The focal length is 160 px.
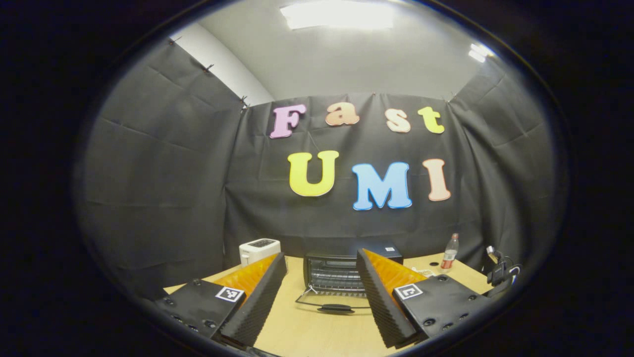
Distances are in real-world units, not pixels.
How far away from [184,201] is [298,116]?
1.06 m

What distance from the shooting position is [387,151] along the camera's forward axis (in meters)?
0.96

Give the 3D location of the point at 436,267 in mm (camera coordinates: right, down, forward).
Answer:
(612, 496, 520)

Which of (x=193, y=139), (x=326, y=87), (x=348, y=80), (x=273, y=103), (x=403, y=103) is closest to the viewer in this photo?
(x=193, y=139)

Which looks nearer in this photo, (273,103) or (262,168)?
(262,168)

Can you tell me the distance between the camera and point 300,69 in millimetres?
1889

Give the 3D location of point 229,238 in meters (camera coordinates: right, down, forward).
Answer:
(-0.668, 0.480, 0.990)

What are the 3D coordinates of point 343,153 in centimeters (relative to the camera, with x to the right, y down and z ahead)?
(17.3, -21.0, 100.9)

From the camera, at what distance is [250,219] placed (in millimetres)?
999

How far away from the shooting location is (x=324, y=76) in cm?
202.9

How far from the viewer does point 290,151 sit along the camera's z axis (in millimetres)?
1073

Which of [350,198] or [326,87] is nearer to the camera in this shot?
[350,198]

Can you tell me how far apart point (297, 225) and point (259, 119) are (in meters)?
1.01

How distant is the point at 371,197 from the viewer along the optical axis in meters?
0.92

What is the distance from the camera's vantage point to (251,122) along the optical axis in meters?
1.21

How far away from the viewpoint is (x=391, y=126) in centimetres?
98.9

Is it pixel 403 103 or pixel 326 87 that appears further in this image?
pixel 326 87

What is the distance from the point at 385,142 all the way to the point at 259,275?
3.581 feet

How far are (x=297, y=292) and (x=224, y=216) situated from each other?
0.81m

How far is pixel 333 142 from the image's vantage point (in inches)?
40.84

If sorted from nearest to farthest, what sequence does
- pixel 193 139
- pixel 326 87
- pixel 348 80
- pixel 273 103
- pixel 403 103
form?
pixel 193 139 < pixel 403 103 < pixel 273 103 < pixel 348 80 < pixel 326 87

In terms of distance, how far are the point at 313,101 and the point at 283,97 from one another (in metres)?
1.97

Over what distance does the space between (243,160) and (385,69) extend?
7.962 ft
